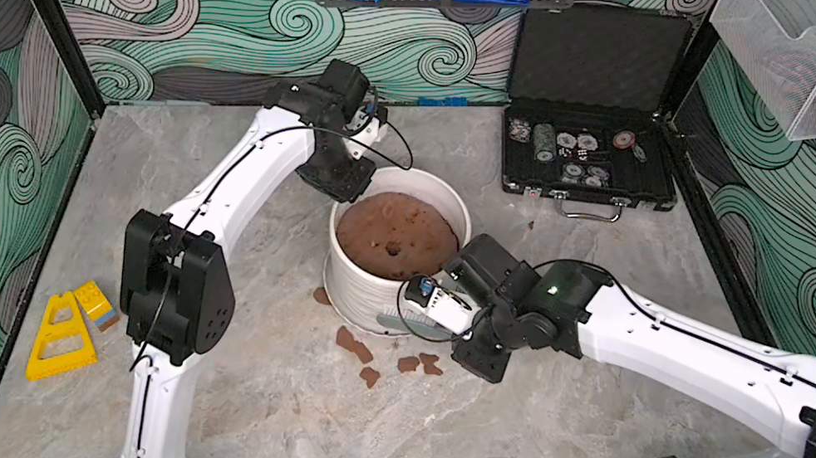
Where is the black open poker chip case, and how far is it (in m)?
(590, 81), 1.152 m
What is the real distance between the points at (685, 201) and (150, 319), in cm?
95.6
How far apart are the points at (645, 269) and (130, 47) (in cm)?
100.9
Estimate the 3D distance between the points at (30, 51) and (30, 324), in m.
0.46
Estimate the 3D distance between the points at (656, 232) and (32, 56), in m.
1.12
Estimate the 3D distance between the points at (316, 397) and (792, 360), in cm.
59.2
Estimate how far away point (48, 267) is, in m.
0.99
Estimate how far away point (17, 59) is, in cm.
100.1
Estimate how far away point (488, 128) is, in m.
1.20
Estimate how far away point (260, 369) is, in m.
0.88
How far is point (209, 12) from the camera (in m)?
1.11
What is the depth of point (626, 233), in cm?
104.5
